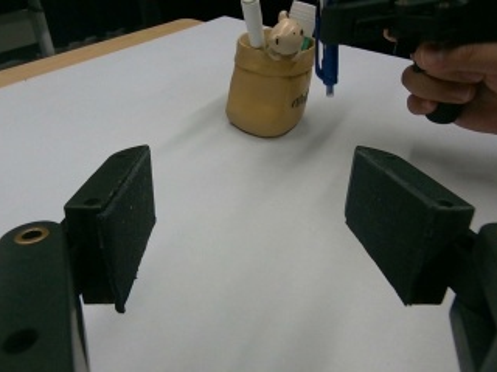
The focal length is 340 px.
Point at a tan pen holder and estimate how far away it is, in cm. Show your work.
Pixel: (269, 89)
Endpoints: (232, 79), (307, 91)
Size in pixels = √((307 − 232)² + (91 − 79)²) = 76 px
True size ≈ 7.0 cm
Distance = focal length × true size / size in pixels = 340 × 7.0 / 76 = 31.3 cm
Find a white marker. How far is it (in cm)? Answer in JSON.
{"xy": [252, 16], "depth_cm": 24.3}
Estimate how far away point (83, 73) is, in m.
0.415
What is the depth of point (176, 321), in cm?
17.8
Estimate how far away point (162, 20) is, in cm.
142.8
